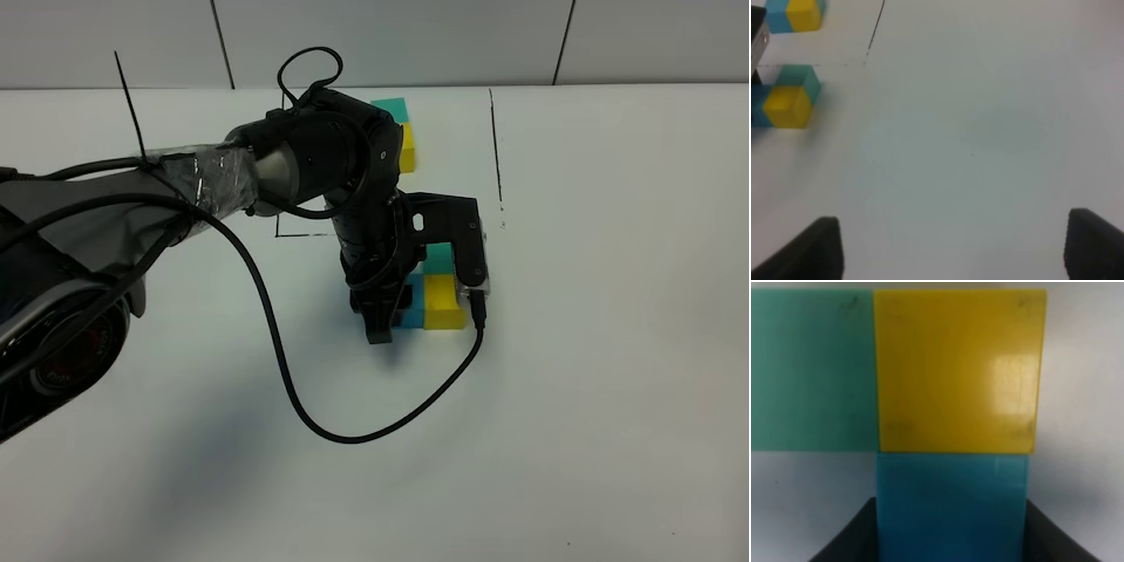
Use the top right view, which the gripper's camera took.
<question>What is the fingertip distance to the blocks @ <786, 107>? Use a full sentence.</question>
<answer>The separation between the fingertips and the blocks @ <786, 107> measures 14.3 inches.</answer>
